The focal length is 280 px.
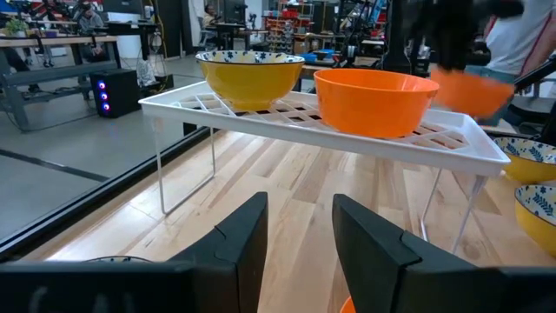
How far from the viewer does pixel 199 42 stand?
383.9 cm

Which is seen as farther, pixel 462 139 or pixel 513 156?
pixel 513 156

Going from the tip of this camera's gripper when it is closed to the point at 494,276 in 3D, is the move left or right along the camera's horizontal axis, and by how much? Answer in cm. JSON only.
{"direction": "right", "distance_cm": 1.9}

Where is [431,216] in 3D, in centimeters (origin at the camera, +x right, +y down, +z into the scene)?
(21.7, 8.3, 40.1)

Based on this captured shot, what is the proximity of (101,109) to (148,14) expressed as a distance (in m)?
1.313

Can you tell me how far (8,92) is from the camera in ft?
8.582

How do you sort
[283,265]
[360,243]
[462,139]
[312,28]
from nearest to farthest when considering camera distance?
[360,243] → [462,139] → [283,265] → [312,28]

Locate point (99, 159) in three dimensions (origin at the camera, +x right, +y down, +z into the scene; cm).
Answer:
(-148.5, 0.2, 229.0)

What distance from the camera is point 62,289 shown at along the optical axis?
0.034 m

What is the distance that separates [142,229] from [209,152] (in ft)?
0.761

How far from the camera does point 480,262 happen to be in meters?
0.327

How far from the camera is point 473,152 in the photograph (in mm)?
242

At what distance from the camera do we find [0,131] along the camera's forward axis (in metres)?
2.707

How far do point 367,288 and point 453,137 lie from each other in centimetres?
26.0

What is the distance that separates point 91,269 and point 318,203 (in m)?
0.397

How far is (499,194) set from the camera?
1.521ft

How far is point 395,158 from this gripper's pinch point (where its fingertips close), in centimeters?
15.2

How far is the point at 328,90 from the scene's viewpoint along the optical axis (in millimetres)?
257

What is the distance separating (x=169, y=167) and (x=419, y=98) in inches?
16.17

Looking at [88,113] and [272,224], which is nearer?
[272,224]

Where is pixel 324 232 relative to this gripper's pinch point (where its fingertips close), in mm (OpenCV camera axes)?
(47, 75, 252)

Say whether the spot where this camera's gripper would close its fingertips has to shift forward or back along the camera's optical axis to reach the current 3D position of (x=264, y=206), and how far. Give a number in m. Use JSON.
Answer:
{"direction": "back", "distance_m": 0.018}

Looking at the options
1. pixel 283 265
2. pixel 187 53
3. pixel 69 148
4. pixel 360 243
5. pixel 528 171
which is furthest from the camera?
pixel 187 53

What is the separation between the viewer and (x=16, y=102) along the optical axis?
268.6 centimetres

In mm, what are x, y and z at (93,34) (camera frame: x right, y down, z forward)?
(-1827, -1221, 2717)

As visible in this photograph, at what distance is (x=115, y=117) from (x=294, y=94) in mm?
3431

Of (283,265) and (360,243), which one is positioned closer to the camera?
(360,243)
